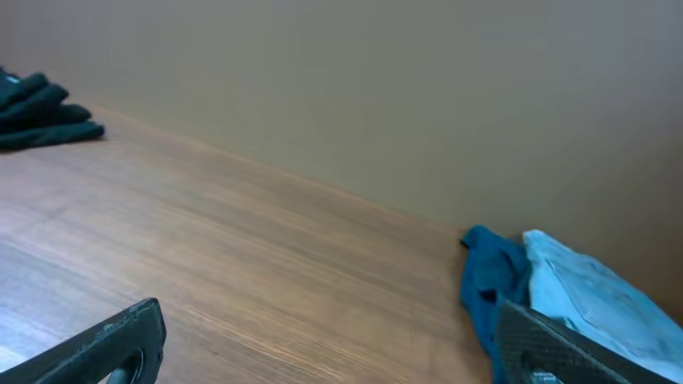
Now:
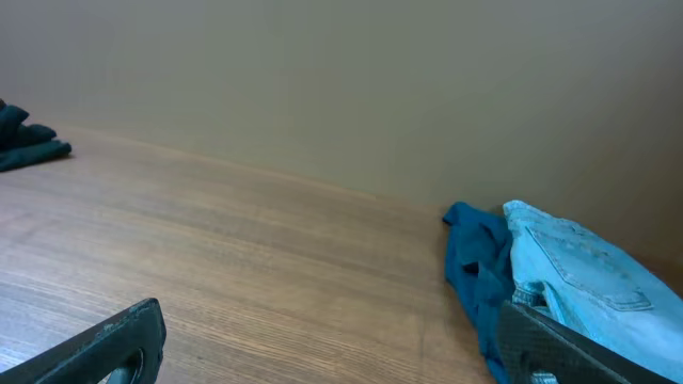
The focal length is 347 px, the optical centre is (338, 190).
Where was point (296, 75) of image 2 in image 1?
[329, 82]
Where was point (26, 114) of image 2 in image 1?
[66, 93]
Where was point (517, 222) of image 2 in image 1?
[537, 252]
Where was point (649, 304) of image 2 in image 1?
[670, 354]
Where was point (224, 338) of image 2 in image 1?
[239, 336]
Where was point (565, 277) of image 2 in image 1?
[584, 315]
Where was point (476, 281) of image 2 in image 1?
[493, 308]
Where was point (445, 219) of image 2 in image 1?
[463, 241]
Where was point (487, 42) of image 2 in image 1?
[524, 69]
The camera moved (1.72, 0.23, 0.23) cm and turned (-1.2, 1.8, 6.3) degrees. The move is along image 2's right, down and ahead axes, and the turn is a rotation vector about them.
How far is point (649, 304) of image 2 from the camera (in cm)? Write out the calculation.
Same point in image 1: (670, 354)
Lens distortion: small
Without the rotation = (670, 354) rotated by (1.2, -1.8, -6.3) degrees = (662, 305)
Parallax in x = 662 - 649 = 13 px
Pixels from centre = 662 - 338 = 324 px
Depth = (focal length * move right - pixels from centre * move ahead) / parallax = (347 * 1.72 - 324 * 0.23) / 13 = (596.84 - 74.52) / 13 = 522.32 / 13 = 40.2 cm
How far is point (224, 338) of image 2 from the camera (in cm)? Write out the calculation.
Same point in image 1: (239, 336)
Lens distortion: small
Without the rotation = (239, 336) rotated by (1.2, -1.8, -6.3) degrees = (244, 339)
Parallax in x = 244 - 224 = 20 px
Pixels from centre = 244 - 338 = -94 px
Depth = (focal length * move right - pixels from centre * move ahead) / parallax = (347 * 1.72 - (-94) * 0.23) / 20 = (596.84 - (-21.62)) / 20 = 618.46 / 20 = 30.9 cm
